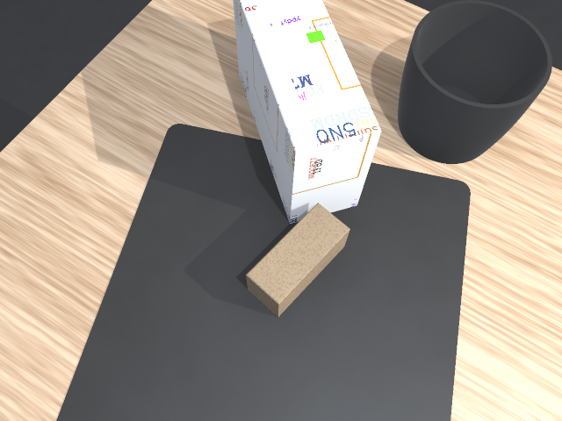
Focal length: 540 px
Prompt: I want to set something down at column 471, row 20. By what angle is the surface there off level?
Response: roughly 88 deg

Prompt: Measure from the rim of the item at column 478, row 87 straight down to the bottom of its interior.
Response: roughly 3.9 inches

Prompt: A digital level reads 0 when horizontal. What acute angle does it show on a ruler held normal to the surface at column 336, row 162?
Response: roughly 0 deg

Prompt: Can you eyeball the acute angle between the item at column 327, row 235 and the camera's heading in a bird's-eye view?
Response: roughly 40 deg

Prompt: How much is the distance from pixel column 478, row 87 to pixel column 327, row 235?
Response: roughly 9.1 inches

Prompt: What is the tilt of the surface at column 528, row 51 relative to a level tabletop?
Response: roughly 88 deg

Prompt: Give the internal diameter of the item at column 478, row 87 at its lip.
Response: roughly 4.1 inches

